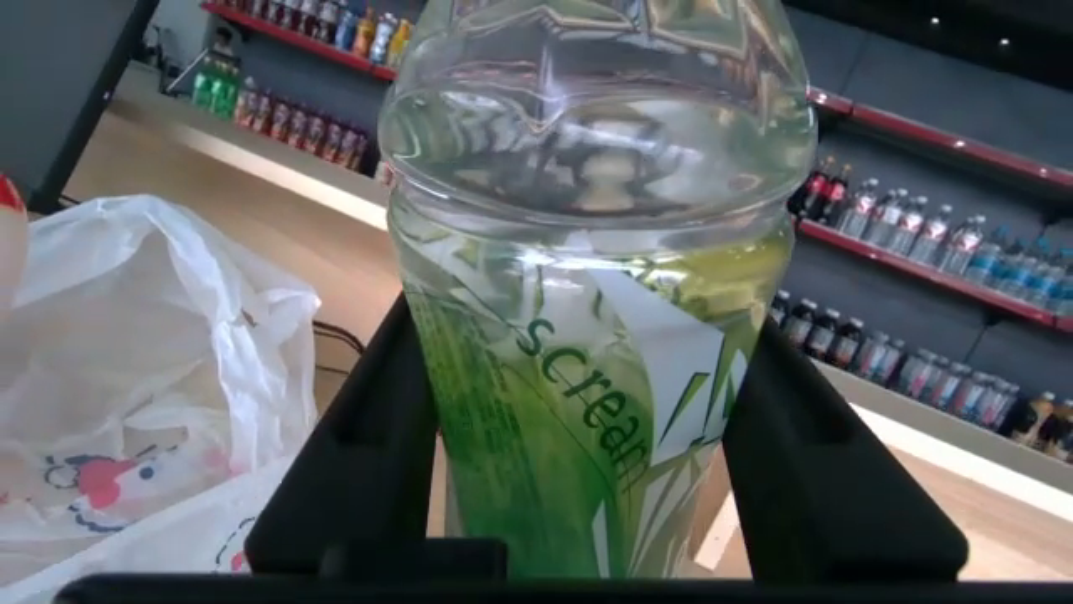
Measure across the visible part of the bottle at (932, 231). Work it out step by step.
Real size ≈ 21.8 cm
Edge pixels: (919, 261), (945, 205)
Size in the image = √((945 - 919)² + (261 - 205)²) = 62 px
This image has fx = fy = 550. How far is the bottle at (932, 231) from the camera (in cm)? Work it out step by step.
Distance from the camera = focal length × real size / size in the image = 550 × 21.8 / 62 = 193.4 cm
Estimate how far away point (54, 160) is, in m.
0.40
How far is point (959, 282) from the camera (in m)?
1.82
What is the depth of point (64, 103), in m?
0.40
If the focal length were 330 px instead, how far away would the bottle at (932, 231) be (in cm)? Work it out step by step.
Distance from the camera = focal length × real size / size in the image = 330 × 21.8 / 62 = 116.0 cm
